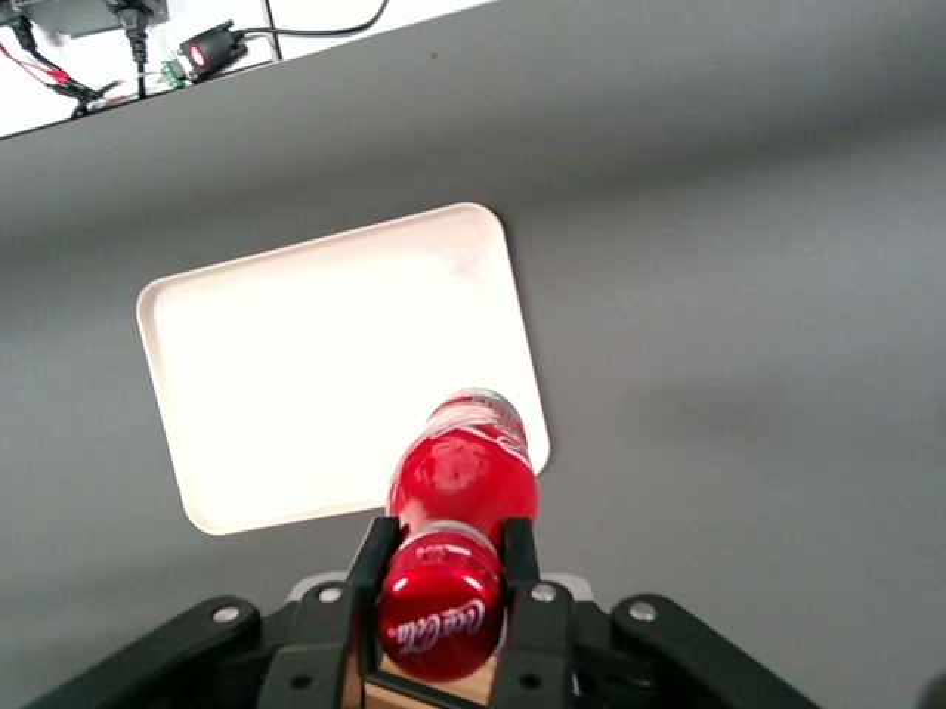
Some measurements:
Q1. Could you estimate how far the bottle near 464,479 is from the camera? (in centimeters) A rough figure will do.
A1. 17

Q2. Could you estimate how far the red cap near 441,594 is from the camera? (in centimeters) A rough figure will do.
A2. 12

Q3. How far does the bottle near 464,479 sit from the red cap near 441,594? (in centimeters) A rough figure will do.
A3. 5

